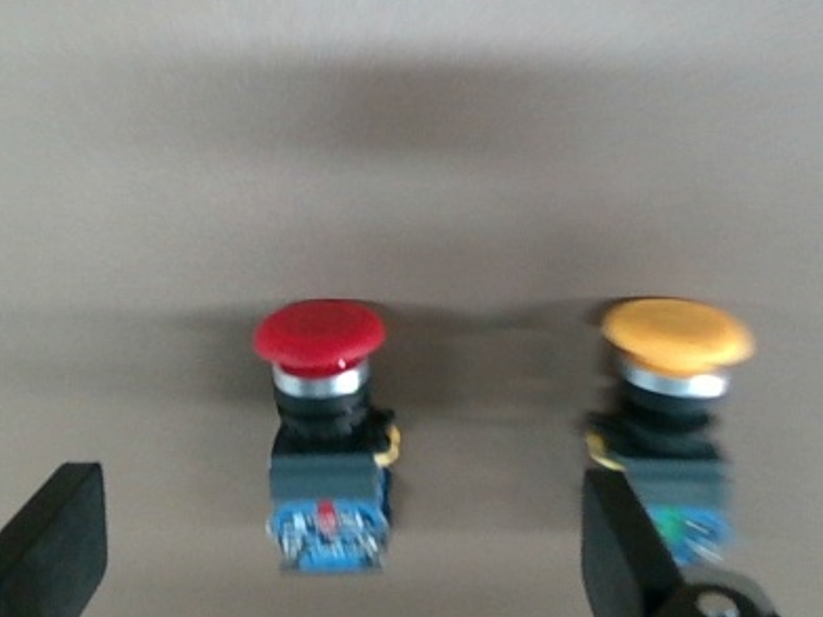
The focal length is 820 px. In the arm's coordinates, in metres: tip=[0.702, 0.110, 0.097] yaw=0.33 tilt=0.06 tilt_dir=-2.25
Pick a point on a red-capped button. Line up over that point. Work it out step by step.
Red-capped button: pixel (318, 335)
Spot straight below the gripper: (380, 348)
Error right in the picture ≈ -0.018 m
Error up in the picture ≈ 0.005 m
Picture right, in the arm's axes = (cos(yaw), sin(yaw)) = (cos(0.33), sin(0.33)) = (0.946, 0.324)
Picture up, in the arm's axes = (-sin(yaw), cos(yaw)) = (-0.324, 0.946)
Move = error right × picture right + error up × picture up = -0.018 × (0.946, 0.324) + 0.005 × (-0.324, 0.946) = (-0.019, -0.001) m
Target = tip + move = (0.702, 0.110) + (-0.019, -0.001) = (0.683, 0.109) m
Distance to move = √((-0.019)² + (-0.001)²) = 0.019 m
Lined up already (within 0.02 m)? 0.019 < 0.02, so yes
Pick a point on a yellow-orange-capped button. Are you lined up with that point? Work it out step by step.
Yellow-orange-capped button: pixel (678, 340)
Spot straight below the gripper: (380, 348)
Error right in the picture ≈ 0.087 m
Error up in the picture ≈ 0.005 m
Picture right, in the arm's axes = (cos(yaw), sin(yaw)) = (cos(0.33), sin(0.33)) = (0.946, 0.324)
Picture up, in the arm's axes = (-sin(yaw), cos(yaw)) = (-0.324, 0.946)
Move = error right × picture right + error up × picture up = 0.087 × (0.946, 0.324) + 0.005 × (-0.324, 0.946) = (0.081, 0.033) m
Target = tip + move = (0.702, 0.110) + (0.081, 0.033) = (0.783, 0.143) m
Distance to move = √(0.081² + 0.033²) = 0.087 m
Lined up (within 0.02 m)? 0.087 ≥ 0.02, so no
